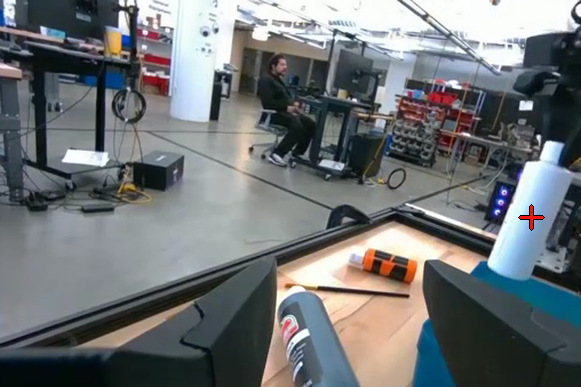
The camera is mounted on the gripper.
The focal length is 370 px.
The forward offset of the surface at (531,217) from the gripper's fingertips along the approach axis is 293 millimetres.
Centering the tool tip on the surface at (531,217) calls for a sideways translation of 230 millimetres right.
